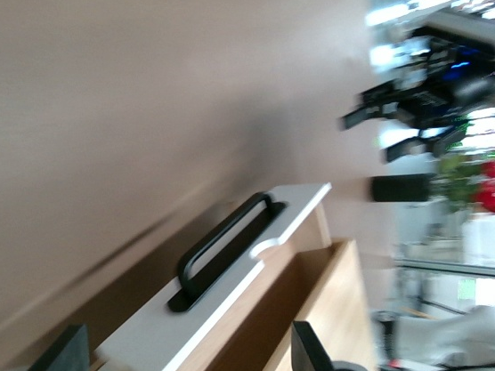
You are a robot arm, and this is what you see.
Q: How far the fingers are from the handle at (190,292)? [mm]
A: 135 mm
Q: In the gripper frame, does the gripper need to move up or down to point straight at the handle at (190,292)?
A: down
